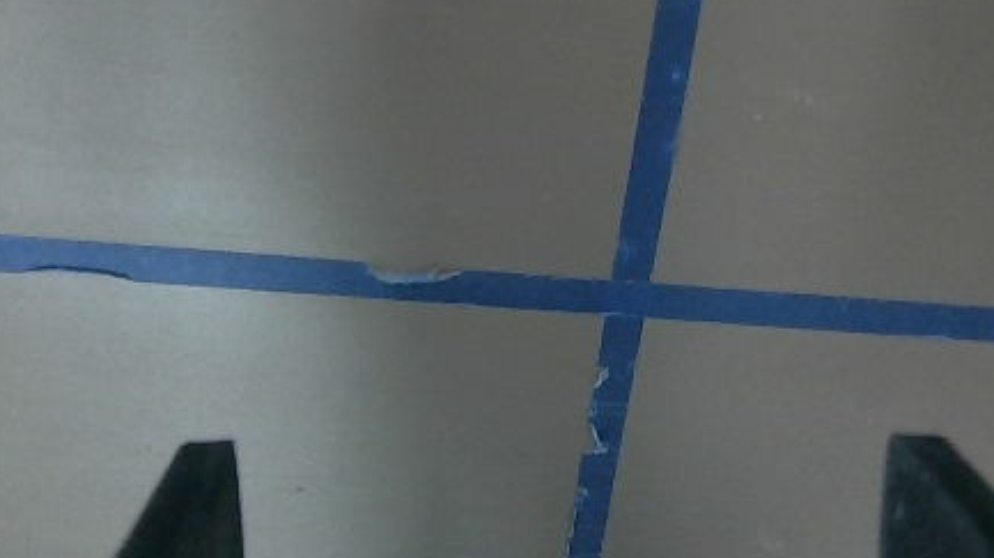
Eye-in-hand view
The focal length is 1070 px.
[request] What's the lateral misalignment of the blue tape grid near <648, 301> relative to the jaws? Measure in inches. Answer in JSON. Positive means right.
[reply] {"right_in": 1.1}
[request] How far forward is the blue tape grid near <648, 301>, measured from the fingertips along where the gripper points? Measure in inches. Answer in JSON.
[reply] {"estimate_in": 4.2}
